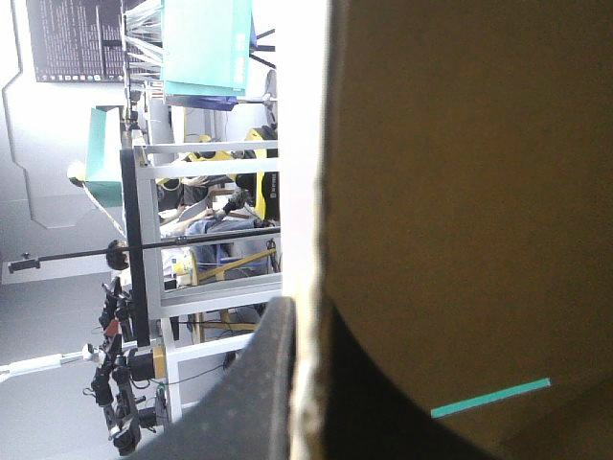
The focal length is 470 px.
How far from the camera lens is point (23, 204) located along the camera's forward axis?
4003 millimetres

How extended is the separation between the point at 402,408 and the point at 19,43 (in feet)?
14.961

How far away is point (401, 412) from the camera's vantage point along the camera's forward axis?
70 millimetres

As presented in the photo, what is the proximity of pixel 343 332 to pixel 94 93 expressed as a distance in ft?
14.714

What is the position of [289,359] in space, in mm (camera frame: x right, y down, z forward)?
(-2, 29, 89)

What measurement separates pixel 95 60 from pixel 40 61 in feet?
1.352

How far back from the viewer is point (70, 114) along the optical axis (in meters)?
4.042

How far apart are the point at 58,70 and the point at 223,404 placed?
14.946 ft

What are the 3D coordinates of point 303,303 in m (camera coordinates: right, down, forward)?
(0.000, 0.022, 0.107)

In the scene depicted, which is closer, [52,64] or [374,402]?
[374,402]

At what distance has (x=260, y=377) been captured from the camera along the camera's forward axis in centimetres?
8.0

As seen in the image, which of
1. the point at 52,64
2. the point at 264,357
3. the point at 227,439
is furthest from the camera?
the point at 52,64

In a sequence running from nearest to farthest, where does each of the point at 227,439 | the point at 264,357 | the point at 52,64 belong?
the point at 227,439
the point at 264,357
the point at 52,64

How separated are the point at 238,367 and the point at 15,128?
14.795 ft

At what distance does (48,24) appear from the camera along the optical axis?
388.8 cm

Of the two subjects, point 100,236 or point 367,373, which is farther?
point 100,236

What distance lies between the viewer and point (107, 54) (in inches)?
160.83

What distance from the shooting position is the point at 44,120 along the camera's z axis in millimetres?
3971

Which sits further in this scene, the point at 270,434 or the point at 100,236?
the point at 100,236

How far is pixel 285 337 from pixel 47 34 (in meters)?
4.564

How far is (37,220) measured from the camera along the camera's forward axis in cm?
407.6

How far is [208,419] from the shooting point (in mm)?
67

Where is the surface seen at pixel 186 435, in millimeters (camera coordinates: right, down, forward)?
(-15, 30, 63)
